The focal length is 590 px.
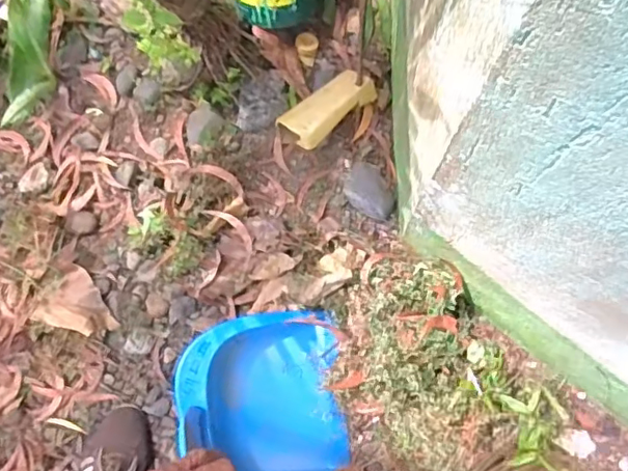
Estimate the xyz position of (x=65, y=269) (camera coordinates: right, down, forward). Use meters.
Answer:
(-0.460, 0.063, 1.094)

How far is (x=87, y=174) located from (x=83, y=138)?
81mm

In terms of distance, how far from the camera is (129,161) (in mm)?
1152

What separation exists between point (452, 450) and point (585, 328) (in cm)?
31.0

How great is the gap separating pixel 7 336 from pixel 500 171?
0.963 m

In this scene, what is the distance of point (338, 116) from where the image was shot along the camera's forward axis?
108.4 centimetres

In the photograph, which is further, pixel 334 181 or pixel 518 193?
pixel 334 181

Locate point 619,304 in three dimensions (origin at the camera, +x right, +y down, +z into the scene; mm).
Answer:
(302, 68, 584)

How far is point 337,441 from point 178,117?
0.682m

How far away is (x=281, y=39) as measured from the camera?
113.4cm

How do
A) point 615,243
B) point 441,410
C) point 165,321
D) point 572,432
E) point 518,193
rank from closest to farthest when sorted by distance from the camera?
point 615,243
point 518,193
point 441,410
point 572,432
point 165,321

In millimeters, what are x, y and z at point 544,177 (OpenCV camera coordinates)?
(186, -47, 476)

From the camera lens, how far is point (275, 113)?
1.135 meters

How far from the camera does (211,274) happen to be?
1.078 metres

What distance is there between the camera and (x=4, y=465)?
3.487 feet

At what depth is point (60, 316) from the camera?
1065mm

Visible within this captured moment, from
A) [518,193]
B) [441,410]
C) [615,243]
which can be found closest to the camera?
[615,243]

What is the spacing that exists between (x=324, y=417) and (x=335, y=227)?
33.9cm

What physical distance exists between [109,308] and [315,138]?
19.35 inches

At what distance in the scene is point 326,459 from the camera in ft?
3.380

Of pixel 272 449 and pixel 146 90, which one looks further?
pixel 146 90

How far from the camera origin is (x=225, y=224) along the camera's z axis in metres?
1.096

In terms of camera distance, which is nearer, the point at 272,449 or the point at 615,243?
the point at 615,243
